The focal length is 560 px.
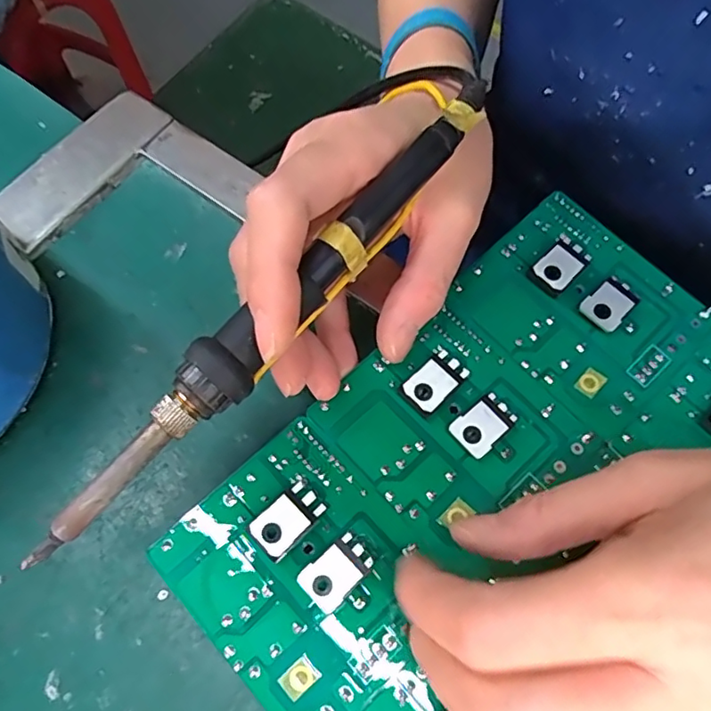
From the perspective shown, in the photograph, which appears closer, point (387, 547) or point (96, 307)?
point (387, 547)

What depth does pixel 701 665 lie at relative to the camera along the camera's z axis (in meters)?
0.114

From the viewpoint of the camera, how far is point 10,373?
19.3cm

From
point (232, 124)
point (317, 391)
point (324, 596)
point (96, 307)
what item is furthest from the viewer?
point (232, 124)

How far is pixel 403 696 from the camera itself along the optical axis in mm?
169

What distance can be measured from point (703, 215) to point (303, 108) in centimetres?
120.9

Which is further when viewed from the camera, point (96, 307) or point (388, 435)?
point (96, 307)

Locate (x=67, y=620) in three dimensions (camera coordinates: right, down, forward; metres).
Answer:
(-0.102, 0.094, 0.188)

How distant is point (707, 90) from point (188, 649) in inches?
9.92

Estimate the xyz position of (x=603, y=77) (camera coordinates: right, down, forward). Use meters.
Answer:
(0.089, -0.100, 0.211)

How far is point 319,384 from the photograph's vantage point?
0.642 ft

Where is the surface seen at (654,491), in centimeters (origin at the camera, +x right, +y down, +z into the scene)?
(8.1, 3.7, 15.2)

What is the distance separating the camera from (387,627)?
0.175m

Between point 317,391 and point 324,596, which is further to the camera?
point 317,391

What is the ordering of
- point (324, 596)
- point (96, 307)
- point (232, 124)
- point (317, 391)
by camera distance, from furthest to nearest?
point (232, 124)
point (96, 307)
point (317, 391)
point (324, 596)

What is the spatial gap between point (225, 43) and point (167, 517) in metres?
1.384

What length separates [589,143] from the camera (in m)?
0.235

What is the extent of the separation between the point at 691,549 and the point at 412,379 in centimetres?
10.2

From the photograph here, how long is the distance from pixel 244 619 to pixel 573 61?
0.232 metres

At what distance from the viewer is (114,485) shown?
15.9 centimetres

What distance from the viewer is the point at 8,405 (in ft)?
0.653

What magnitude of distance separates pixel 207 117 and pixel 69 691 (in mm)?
1268

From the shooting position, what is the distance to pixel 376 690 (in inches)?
6.66
